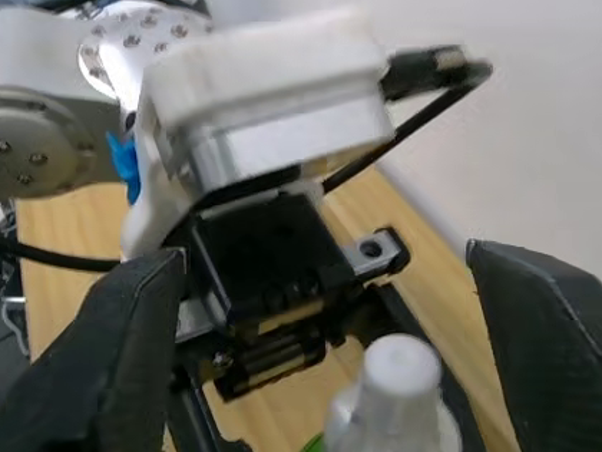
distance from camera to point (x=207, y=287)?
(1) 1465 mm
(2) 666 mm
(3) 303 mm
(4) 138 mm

4

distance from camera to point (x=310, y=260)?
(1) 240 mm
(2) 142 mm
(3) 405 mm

2

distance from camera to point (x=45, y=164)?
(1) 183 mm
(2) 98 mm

1

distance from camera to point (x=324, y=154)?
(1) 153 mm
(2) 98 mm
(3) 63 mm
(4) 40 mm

2

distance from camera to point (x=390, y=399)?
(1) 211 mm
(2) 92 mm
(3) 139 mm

2

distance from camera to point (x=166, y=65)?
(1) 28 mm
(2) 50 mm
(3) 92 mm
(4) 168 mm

3

